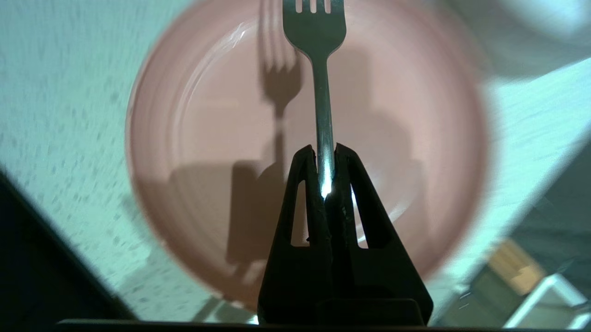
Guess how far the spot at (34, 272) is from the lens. ~17.3 cm.
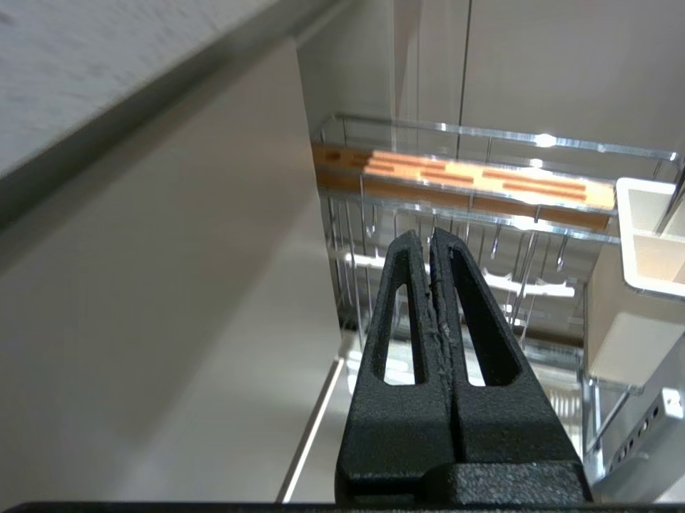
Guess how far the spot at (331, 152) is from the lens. ~56.3 cm.
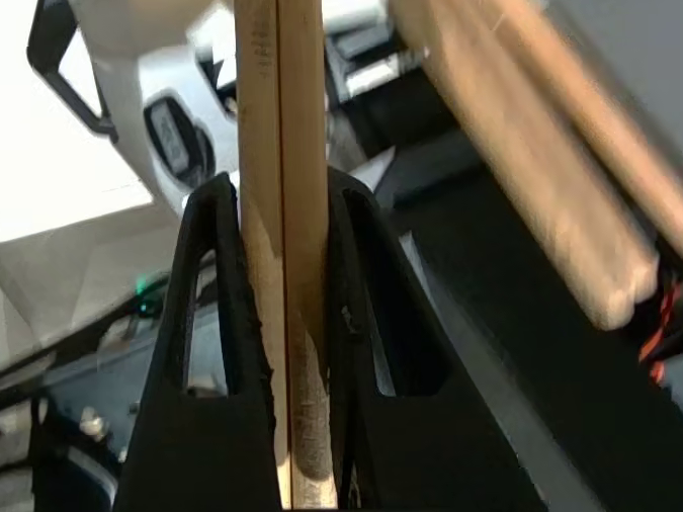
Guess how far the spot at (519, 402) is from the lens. ~27.0 cm.
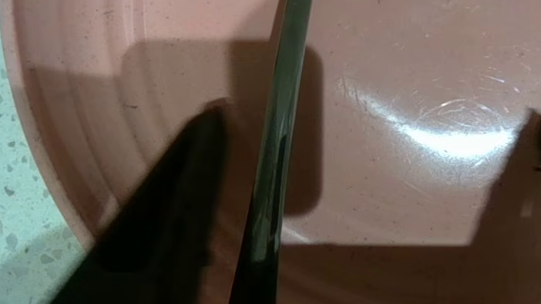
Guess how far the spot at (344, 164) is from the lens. ~11.7 cm.
